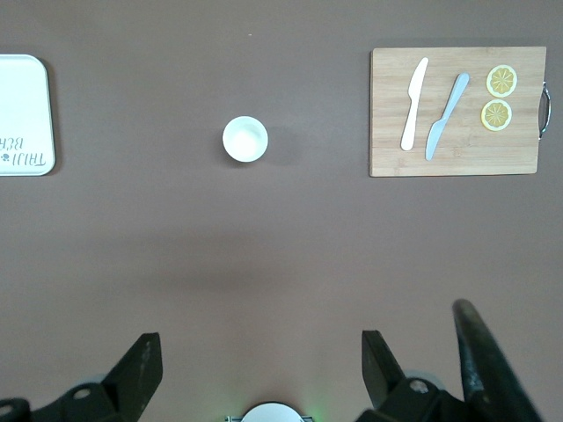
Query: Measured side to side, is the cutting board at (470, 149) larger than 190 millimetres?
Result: Yes
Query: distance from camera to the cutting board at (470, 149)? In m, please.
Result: About 0.665 metres from the camera.
